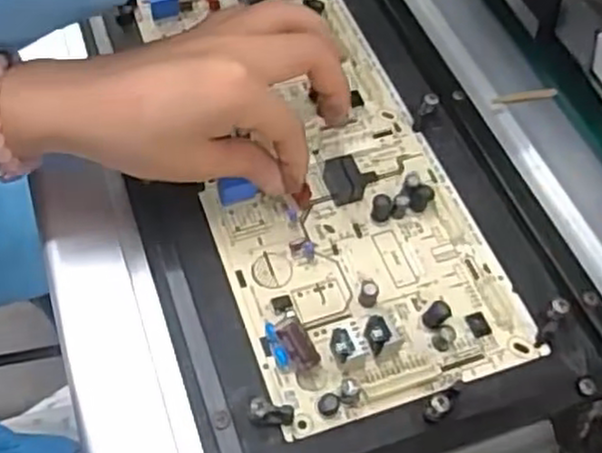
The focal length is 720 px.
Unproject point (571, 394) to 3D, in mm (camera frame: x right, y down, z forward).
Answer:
(116, 72, 329)

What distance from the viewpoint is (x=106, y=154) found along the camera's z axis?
31.1 cm

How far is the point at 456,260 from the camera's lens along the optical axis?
14.51 inches

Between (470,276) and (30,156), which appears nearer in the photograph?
(30,156)

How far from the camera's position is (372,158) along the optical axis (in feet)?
1.300

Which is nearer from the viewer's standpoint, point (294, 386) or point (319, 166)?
point (294, 386)

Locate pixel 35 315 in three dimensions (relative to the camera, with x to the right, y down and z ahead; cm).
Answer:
(-43.9, 14.7, 115.8)

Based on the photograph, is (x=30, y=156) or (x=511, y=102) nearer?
(x=30, y=156)

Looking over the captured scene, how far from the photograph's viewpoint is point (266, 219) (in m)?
0.371

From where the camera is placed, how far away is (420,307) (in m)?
0.354

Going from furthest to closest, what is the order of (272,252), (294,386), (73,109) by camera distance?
(272,252) > (294,386) > (73,109)

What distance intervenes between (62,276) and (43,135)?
0.081 meters

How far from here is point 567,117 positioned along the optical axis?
0.414 meters

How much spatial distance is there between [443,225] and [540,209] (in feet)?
0.178

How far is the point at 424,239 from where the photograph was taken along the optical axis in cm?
37.4

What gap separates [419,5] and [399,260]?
0.176 meters

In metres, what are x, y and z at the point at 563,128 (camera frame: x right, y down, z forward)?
(0.145, -0.055, 0.412)

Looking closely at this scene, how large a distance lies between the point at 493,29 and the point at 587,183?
4.21 inches

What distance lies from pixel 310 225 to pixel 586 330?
0.138 meters

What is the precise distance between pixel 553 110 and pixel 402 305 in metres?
0.153

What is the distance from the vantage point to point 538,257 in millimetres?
373

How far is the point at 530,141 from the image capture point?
16.05 inches

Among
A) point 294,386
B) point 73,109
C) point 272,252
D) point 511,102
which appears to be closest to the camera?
point 73,109
